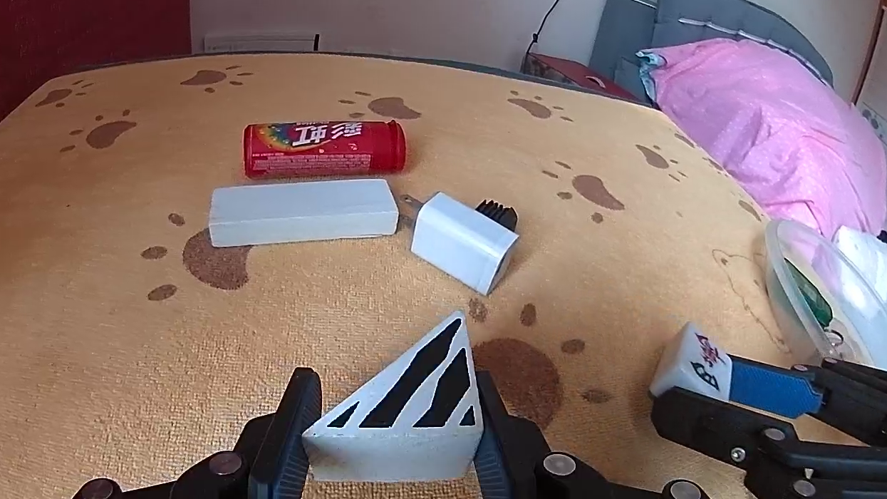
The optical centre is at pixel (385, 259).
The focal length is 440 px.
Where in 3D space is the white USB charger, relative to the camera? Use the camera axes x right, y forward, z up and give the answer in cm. (3.2, 18.6, 1.0)
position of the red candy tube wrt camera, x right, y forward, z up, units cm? (-3.5, 23.1, 6.4)
